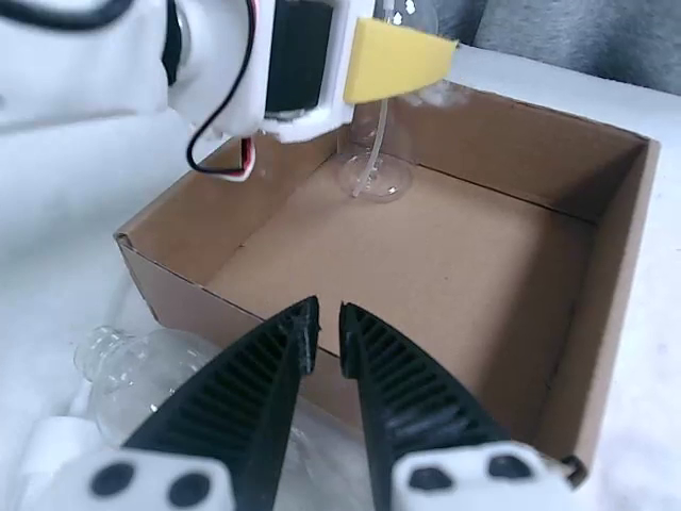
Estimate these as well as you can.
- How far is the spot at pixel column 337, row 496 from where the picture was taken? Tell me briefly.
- That's 0.162 m.
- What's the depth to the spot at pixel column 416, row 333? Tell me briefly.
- Roughly 0.223 m.
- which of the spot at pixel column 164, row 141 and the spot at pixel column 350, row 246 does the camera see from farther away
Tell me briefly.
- It's the spot at pixel column 164, row 141.
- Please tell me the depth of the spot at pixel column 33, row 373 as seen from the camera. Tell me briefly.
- The depth is 0.186 m.
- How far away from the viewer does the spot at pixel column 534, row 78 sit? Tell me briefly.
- About 0.390 m from the camera.
